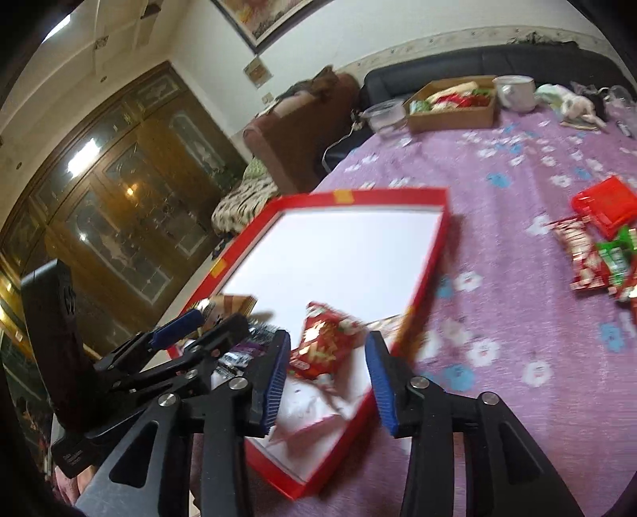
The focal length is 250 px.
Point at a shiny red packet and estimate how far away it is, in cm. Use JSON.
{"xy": [330, 336], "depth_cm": 15.4}
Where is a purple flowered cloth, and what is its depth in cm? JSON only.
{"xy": [509, 331], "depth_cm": 12.0}
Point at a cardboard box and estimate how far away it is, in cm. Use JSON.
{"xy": [467, 117], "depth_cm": 28.7}
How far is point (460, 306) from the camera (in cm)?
15.1
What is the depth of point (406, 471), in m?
0.10
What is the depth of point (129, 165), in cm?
192.1
